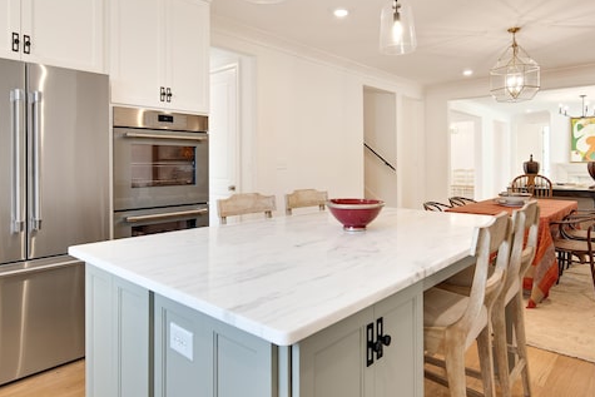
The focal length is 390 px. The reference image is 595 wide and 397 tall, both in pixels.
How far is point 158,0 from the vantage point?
8.93 feet

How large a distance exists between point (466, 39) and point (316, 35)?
1687 mm

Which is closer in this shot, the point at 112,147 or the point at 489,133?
the point at 112,147

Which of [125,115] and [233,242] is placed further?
[125,115]

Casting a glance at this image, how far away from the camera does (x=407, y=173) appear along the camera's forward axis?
6.87 meters

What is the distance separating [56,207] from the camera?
227 centimetres

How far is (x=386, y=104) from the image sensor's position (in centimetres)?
637

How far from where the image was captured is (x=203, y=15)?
3.01m

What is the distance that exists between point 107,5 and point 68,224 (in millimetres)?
1374

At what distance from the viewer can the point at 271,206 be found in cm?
247

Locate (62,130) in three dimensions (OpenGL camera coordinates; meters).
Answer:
(-1.32, 0.38, -2.25)

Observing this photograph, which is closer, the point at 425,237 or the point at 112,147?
the point at 425,237

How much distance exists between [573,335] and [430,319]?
190 centimetres

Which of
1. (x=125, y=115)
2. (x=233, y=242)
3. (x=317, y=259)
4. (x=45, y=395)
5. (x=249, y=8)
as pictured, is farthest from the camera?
(x=249, y=8)

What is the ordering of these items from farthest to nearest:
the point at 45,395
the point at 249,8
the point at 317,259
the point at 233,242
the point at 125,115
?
the point at 249,8
the point at 125,115
the point at 45,395
the point at 233,242
the point at 317,259

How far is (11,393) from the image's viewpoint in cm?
217

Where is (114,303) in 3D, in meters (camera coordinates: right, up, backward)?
(-0.63, -0.36, -1.41)

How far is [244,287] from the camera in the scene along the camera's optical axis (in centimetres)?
105

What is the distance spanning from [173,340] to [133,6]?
7.58 feet

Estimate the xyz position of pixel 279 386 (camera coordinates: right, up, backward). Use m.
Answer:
(-0.04, -0.41, -0.90)

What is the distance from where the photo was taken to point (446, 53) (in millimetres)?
4776

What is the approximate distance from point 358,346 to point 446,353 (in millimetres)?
527

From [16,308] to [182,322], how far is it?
1584mm
